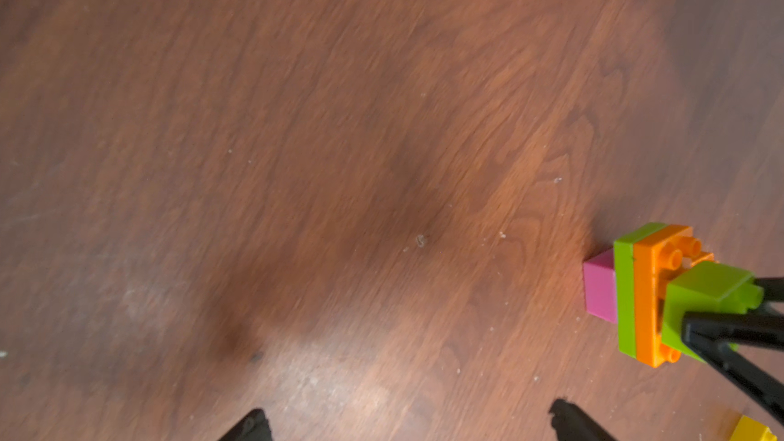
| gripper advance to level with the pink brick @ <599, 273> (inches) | 3.4 |
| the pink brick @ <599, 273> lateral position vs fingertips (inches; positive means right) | 4.1 |
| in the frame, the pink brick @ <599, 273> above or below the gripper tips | above |
